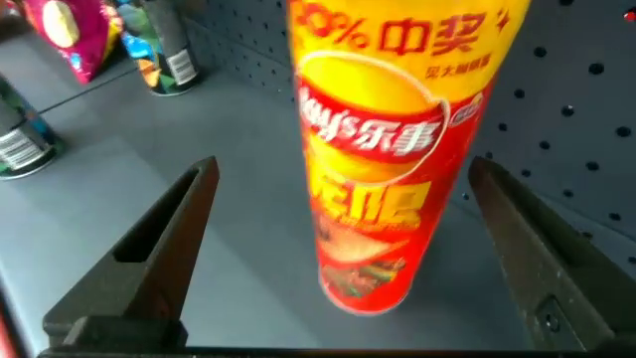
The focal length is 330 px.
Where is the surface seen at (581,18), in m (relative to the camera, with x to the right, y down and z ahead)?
(0.123, -0.076, 0.153)

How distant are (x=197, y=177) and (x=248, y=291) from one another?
151 mm

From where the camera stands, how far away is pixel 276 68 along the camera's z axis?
353 mm

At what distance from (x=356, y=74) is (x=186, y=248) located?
6.7 cm

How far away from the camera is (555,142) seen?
19.5 cm

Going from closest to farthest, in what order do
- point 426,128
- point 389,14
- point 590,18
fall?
point 389,14
point 426,128
point 590,18

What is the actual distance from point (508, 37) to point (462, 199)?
20.8 cm

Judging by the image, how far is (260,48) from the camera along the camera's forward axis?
350mm

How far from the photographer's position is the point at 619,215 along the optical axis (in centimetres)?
19.6

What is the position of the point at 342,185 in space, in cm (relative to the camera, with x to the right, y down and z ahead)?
(0.9, 0.2, 11.8)

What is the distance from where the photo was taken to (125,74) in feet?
1.40

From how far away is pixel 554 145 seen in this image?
0.20 metres

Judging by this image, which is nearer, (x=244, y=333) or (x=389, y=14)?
(x=389, y=14)

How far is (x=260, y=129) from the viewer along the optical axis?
347 mm

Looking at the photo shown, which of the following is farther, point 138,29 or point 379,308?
point 138,29

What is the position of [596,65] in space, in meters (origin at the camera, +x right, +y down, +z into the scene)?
(0.138, -0.058, 0.163)

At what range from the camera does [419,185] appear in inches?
4.44

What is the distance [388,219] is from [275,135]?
0.23 m

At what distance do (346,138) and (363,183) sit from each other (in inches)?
0.81

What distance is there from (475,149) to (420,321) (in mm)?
125

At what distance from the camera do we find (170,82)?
1.236ft

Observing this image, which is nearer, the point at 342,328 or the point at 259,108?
the point at 342,328

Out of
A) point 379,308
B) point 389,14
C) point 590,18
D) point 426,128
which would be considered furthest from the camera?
point 379,308
